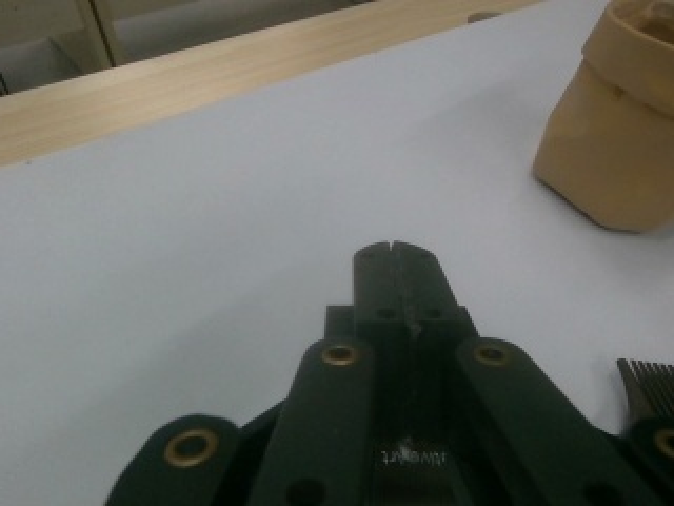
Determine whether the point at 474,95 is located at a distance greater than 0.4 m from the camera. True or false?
False.
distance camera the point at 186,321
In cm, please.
16.0
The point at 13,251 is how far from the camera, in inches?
6.8
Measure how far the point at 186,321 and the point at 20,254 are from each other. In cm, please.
7.2
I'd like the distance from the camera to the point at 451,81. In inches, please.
10.6
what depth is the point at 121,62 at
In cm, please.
123.5
